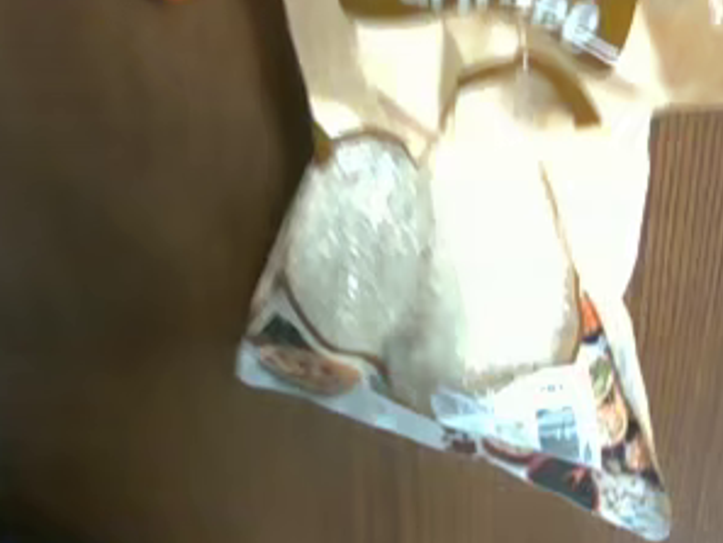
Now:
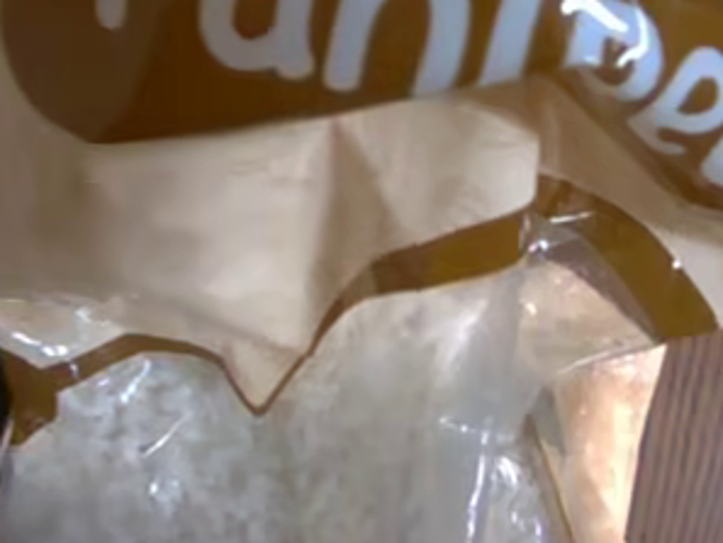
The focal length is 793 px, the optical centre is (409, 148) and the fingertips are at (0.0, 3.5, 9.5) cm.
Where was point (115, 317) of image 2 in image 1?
[359, 114]
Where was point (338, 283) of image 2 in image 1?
[447, 93]
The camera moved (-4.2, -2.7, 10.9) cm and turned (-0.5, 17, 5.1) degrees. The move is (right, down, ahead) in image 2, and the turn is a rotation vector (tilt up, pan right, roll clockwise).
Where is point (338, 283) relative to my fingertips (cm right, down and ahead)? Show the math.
In image 1: (447, 93)
Lens distortion: small
Without the rotation = (447, 93) rotated by (0.5, -17, -5.1) degrees = (202, 92)
Shift in y = 92 - 283 = -191 px
Pixels from centre = 92 - 148 = -56 px
Depth = (focal length * move down - pixels from centre * move ahead) / shift = (793 * (-2.7) - (-56) * 10.9) / (-191) = (-2141.1 - (-610.4)) / (-191) = -1530.7 / (-191) = 8.0 cm
Right of the camera = (x - centre x) * depth / focal length = (338 - 409) * 8.0 / 793 = -0.7 cm
Down from the camera = (y - centre y) * depth / focal length = (283 - 148) * 8.0 / 793 = 1.4 cm
From the fingertips = (right, down, depth) - fingertips = (-0.7, 1.4, 8.0) - (0.0, 3.5, 9.5) = (-0.7, -2.1, -1.5) cm
If I closed now, would that point be between the fingertips? no
